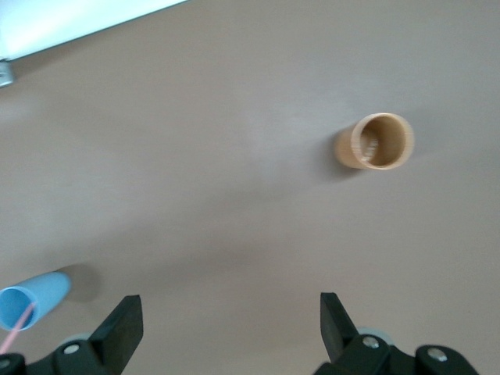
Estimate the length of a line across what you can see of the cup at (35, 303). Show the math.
True span ≈ 7.3 cm
Edges: (26, 279), (41, 318)
Span in pixels = sqrt((41 - 26)^2 + (318 - 279)^2) = 42 px
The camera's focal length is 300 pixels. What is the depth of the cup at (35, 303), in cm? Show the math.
Distance = focal length * true span / span in pixels = 300 * 7.3 / 42 = 52.1 cm
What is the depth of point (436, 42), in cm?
53.3
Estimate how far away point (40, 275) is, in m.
0.578
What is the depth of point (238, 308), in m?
0.603
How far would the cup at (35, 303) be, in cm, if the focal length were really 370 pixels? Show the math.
Distance = focal length * true span / span in pixels = 370 * 7.3 / 42 = 64.3 cm
